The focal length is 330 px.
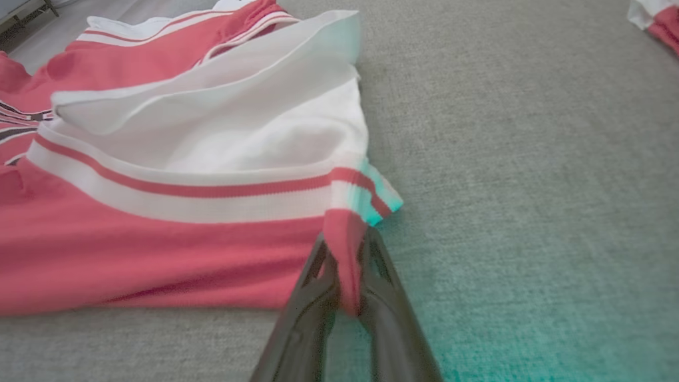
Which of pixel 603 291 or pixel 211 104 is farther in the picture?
pixel 211 104

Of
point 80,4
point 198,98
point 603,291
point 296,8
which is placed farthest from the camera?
point 80,4

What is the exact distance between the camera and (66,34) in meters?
1.930

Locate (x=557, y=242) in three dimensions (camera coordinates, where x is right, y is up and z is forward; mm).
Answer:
(64, -15, 93)

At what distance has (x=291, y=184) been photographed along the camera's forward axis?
0.107 meters

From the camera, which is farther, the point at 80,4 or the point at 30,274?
the point at 80,4

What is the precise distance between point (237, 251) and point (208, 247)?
0.010m

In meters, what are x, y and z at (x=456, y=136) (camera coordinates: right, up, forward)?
(0.044, 0.021, 0.126)

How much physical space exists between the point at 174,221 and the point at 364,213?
0.213 ft

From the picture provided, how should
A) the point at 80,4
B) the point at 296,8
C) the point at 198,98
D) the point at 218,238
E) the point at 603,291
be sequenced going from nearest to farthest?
the point at 603,291
the point at 218,238
the point at 198,98
the point at 296,8
the point at 80,4

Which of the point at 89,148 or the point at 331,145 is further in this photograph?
the point at 89,148

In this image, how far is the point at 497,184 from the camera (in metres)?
0.109

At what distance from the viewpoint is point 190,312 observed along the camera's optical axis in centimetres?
10.1

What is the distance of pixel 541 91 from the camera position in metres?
0.135

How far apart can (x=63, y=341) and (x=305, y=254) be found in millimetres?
84

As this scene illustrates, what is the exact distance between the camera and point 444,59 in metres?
0.161

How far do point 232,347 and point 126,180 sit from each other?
0.076 m

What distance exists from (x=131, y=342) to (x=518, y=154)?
14.1 centimetres

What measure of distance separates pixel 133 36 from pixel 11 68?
0.085 m

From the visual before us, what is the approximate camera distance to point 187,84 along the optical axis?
0.143 metres

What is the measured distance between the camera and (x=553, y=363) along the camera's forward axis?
76mm

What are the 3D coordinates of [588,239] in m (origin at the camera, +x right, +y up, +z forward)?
(0.072, -0.014, 0.092)

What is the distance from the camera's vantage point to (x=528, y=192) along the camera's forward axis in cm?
10.5
